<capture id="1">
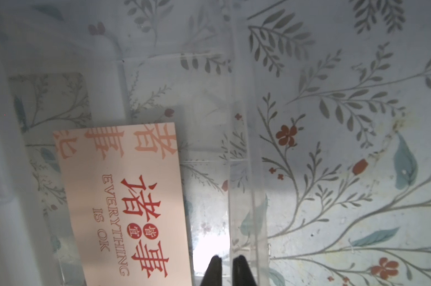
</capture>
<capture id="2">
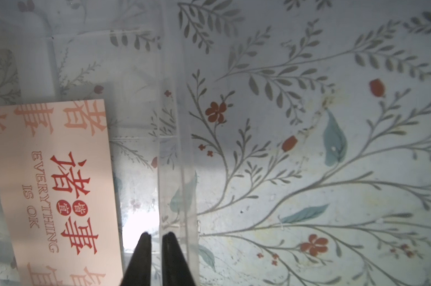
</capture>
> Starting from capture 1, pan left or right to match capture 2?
Right.
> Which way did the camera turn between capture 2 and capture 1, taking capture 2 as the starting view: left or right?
Left.
